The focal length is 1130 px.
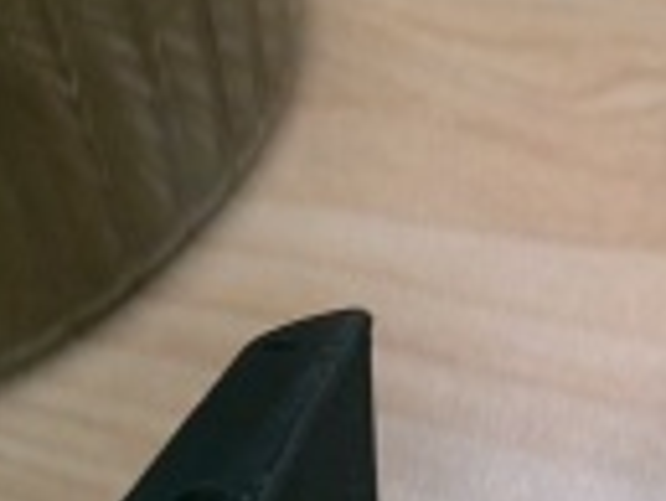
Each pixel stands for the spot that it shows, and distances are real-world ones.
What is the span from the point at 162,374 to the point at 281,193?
3.5 centimetres

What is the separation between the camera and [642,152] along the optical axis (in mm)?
177

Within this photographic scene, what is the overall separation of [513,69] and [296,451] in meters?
0.13

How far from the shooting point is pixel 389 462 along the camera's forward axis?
0.15 m

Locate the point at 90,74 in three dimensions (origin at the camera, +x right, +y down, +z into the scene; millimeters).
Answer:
(-27, -20, 138)

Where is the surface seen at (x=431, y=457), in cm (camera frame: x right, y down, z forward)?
(1.3, 2.7, 14.7)

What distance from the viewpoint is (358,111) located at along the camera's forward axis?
18.8cm

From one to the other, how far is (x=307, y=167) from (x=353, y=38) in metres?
0.03

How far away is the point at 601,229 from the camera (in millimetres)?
168

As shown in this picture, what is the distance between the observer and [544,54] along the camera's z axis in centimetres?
19.3

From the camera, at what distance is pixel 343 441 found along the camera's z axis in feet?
0.30

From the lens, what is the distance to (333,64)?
0.20 meters

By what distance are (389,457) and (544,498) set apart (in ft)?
0.07

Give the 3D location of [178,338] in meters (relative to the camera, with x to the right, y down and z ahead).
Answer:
(-0.021, 0.012, 0.163)

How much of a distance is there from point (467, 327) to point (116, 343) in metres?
0.05

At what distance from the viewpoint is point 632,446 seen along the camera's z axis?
14.5 cm

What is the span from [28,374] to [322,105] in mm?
63

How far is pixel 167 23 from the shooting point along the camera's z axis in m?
0.14
